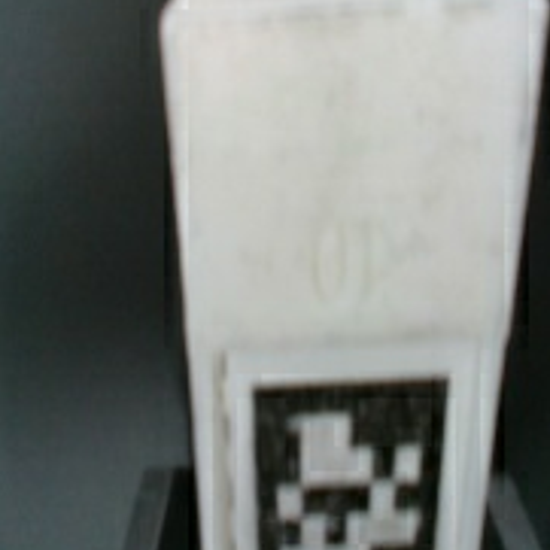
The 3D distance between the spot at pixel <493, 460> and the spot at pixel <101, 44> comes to 3 inches.
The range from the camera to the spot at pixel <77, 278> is 4 inches.
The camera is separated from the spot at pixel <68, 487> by 4 inches.
